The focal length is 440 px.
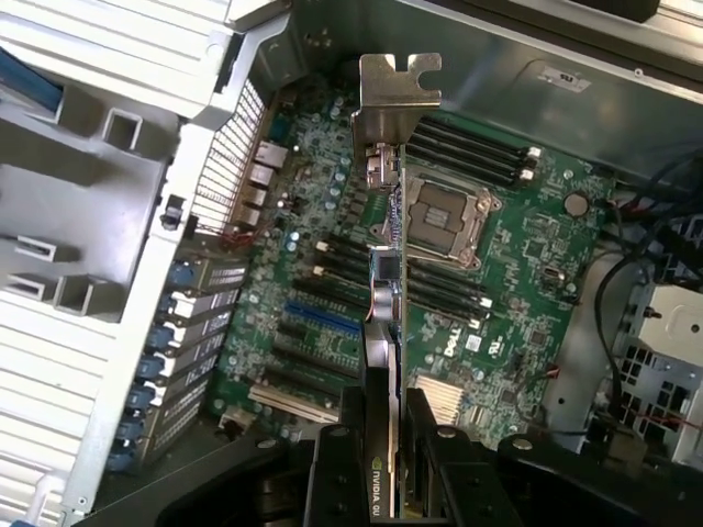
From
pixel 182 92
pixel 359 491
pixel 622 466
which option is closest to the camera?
pixel 359 491

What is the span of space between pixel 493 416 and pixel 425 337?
9.4cm

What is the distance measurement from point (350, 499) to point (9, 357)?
0.469m

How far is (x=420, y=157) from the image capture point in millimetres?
381

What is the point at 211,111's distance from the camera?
24.5 centimetres

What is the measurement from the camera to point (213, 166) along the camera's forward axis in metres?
0.284

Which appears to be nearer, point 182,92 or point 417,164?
point 417,164

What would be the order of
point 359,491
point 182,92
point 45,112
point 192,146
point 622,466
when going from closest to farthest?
point 359,491, point 192,146, point 622,466, point 45,112, point 182,92

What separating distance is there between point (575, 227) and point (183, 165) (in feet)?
1.066

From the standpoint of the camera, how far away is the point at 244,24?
0.244 m

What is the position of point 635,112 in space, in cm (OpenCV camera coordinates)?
(18.4, -10.1, 27.9)

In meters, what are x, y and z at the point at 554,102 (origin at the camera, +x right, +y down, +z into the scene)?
(0.144, -0.118, 0.306)

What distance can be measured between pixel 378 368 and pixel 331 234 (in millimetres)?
232

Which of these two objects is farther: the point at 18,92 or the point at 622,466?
the point at 18,92

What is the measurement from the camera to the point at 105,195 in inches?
15.85

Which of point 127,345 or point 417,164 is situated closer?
point 127,345

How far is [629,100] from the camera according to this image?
10.55 inches

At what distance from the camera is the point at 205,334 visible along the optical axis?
33.0cm

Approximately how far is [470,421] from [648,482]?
0.436ft

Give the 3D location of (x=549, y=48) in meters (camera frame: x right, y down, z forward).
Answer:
(0.111, -0.123, 0.241)

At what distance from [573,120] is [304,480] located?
1.062ft

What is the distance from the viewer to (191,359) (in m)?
0.314

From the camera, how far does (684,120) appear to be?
0.266 meters
